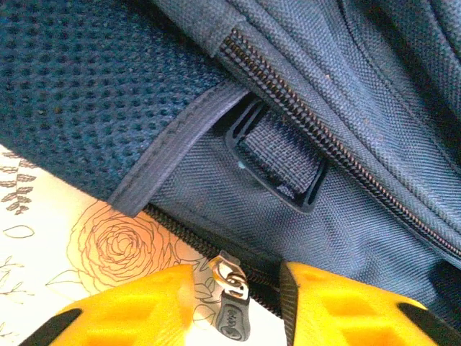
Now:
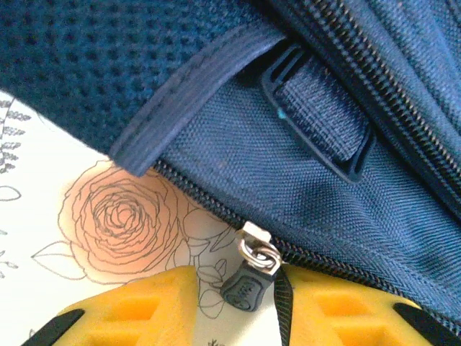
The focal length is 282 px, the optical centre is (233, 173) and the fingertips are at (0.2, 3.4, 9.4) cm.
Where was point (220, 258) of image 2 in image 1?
[208, 276]
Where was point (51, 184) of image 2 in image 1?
[59, 221]
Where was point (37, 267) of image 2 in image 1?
[51, 294]
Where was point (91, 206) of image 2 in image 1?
[95, 237]
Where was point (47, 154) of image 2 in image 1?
[55, 196]
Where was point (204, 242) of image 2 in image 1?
[195, 263]
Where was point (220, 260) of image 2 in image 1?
[208, 278]
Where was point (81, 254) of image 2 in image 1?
[88, 280]
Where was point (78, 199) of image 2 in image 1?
[83, 232]
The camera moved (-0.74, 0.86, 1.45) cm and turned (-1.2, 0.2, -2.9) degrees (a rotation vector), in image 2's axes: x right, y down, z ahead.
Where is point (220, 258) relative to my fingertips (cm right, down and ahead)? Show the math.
Match in image 1: (208, 276)
Lens distortion: small
With the camera's turn undone = (208, 276) rotated by (1.2, -0.2, 2.9) degrees = (202, 268)
Parallax in x = 202 - 220 = -18 px
Pixels from centre = 202 - 233 = -31 px
Depth = (focal length · move right - pixels from centre · move ahead) / parallax = (282 · (-0.74) - (-31) · 1.45) / (-18) = (-208.68 - (-44.95)) / (-18) = -163.73 / (-18) = 9.1 cm
Right of the camera = (x - centre x) · depth / focal length = (220 - 233) · 9.1 / 282 = -0.4 cm
Down from the camera = (y - centre y) · depth / focal length = (258 - 173) · 9.1 / 282 = 2.7 cm
From the fingertips = (right, down, depth) - fingertips = (-0.4, 2.7, 9.1) - (0.2, 3.4, 9.4) = (-0.6, -0.7, -0.3) cm
Between the fingers? yes
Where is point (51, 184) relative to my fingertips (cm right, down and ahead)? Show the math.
Match in image 1: (59, 221)
Lens distortion: small
With the camera's turn undone = (59, 221) rotated by (1.2, -0.2, 2.9) degrees = (56, 206)
Parallax in y = 206 - 184 = 22 px
Pixels from centre = 206 - 173 = 33 px
Depth = (focal length · move down - pixels from centre · move ahead) / parallax = (282 · 0.86 - 33 · 1.45) / 22 = (242.52 - 47.85) / 22 = 194.67 / 22 = 8.8 cm
Right of the camera = (x - centre x) · depth / focal length = (51 - 233) · 8.8 / 282 = -5.7 cm
Down from the camera = (y - centre y) · depth / focal length = (184 - 173) · 8.8 / 282 = 0.3 cm
From the fingertips = (right, down, depth) - fingertips = (-5.7, 0.3, 8.8) - (0.2, 3.4, 9.4) = (-5.9, -3.1, -0.6) cm
Between the fingers? no
